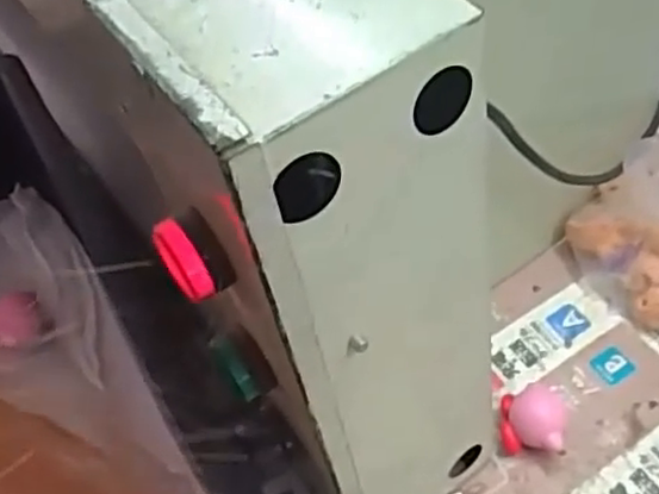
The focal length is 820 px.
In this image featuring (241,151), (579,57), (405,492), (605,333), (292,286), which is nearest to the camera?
(241,151)

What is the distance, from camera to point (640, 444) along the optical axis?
42.3 cm

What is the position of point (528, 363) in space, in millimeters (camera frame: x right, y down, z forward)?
(113, 66, 463)

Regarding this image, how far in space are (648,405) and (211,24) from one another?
1.088ft

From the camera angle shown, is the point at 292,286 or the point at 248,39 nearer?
the point at 248,39

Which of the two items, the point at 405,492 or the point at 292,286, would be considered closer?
the point at 292,286

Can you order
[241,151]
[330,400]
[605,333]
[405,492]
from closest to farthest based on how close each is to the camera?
[241,151] → [330,400] → [405,492] → [605,333]

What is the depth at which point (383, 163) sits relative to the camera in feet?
0.734

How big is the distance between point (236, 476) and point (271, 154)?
8.00 inches

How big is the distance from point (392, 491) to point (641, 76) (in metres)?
0.312

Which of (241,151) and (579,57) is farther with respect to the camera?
(579,57)

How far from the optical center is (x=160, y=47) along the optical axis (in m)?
0.214

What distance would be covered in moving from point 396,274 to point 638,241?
10.30 inches

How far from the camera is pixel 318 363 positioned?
266mm

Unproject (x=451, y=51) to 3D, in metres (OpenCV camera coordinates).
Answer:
(0.032, -0.052, 0.213)

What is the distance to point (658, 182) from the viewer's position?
17.52 inches

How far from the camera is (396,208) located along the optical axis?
0.788 ft

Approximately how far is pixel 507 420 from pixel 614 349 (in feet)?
0.273

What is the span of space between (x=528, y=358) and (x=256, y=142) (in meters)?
0.316

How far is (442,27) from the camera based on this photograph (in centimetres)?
20.8

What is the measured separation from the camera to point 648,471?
414mm

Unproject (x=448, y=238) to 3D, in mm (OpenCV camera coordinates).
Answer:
(38, -3, 263)

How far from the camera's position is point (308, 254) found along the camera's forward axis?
0.229m
